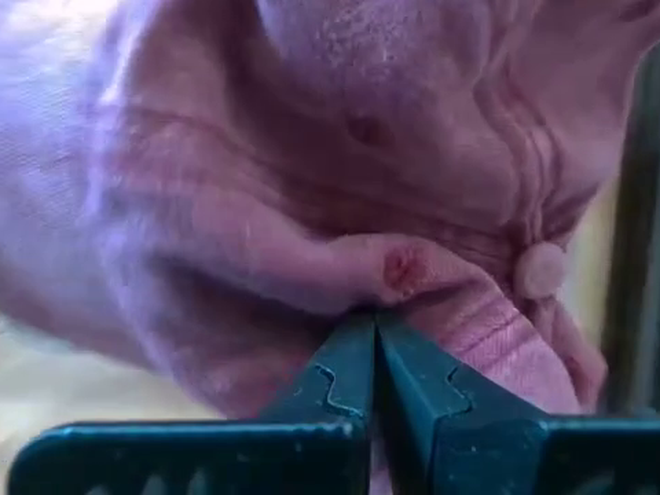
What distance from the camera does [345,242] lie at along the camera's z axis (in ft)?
0.300

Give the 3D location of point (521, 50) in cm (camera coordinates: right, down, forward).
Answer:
(4.4, -4.5, 10.0)

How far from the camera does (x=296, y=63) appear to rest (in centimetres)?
8.8

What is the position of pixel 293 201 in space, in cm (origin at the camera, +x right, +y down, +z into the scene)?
(-0.8, -1.0, 9.8)

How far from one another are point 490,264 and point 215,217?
6.6 cm

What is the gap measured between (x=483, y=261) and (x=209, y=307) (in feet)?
0.213

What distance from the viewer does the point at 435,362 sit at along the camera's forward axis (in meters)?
0.075

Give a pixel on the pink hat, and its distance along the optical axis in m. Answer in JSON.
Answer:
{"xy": [299, 179], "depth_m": 0.099}

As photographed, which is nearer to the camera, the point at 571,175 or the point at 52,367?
the point at 571,175

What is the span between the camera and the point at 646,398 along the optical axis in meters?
0.180

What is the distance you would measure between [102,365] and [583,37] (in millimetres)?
199

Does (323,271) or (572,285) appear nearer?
(323,271)

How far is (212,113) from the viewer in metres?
0.091

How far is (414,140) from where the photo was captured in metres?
0.094

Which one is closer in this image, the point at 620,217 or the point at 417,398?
the point at 417,398

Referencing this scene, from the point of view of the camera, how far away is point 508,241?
11.0 cm

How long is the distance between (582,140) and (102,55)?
11.3cm

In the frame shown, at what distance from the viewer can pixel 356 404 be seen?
6.1 centimetres
